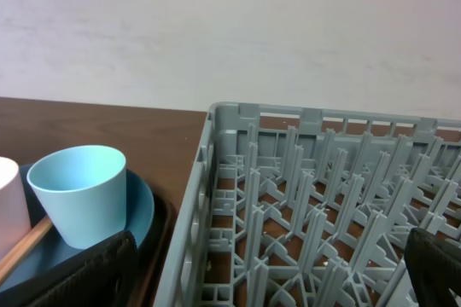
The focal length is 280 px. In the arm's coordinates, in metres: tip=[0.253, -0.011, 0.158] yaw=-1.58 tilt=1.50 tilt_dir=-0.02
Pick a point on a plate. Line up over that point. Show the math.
Plate: pixel (51, 251)
Spot straight below the gripper: below the image
Gap right in the image ≈ -0.194 m
Gap up in the image ≈ 0.117 m
Image right, in the arm's axes = (cos(yaw), sin(yaw)) = (cos(-1.58), sin(-1.58)) = (-0.009, -1.000)
Image up, in the arm's axes = (-sin(yaw), cos(yaw)) = (1.000, -0.009)
Move = gap right × image right + gap up × image up = -0.194 × (-0.009, -1.000) + 0.117 × (1.000, -0.009) = (0.119, 0.193) m
Target = tip + move = (0.253, -0.011) + (0.119, 0.193) = (0.372, 0.182) m
Distance to move = √(0.119² + 0.193²) = 0.227 m
Lined up before the move (within 0.02 m)? 0.227 ≥ 0.02, so no
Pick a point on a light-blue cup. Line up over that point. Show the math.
Light-blue cup: pixel (76, 178)
Spot straight below the gripper: below the image
Gap right in the image ≈ -0.184 m
Gap up in the image ≈ 0.163 m
Image right, in the arm's axes = (cos(yaw), sin(yaw)) = (cos(-1.58), sin(-1.58)) = (-0.009, -1.000)
Image up, in the arm's axes = (-sin(yaw), cos(yaw)) = (1.000, -0.009)
Move = gap right × image right + gap up × image up = -0.184 × (-0.009, -1.000) + 0.163 × (1.000, -0.009) = (0.165, 0.183) m
Target = tip + move = (0.253, -0.011) + (0.165, 0.183) = (0.418, 0.172) m
Distance to move = √(0.165² + 0.183²) = 0.246 m
Lined up before the move (within 0.02 m)? 0.246 ≥ 0.02, so no
